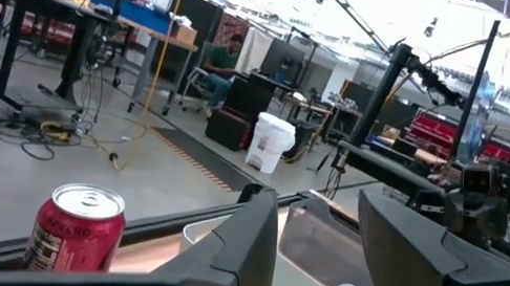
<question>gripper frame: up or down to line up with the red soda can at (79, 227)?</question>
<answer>down</answer>
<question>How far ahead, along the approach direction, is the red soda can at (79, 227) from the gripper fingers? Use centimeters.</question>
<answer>12.2 centimeters</answer>
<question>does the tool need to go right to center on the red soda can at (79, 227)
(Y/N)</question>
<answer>N</answer>
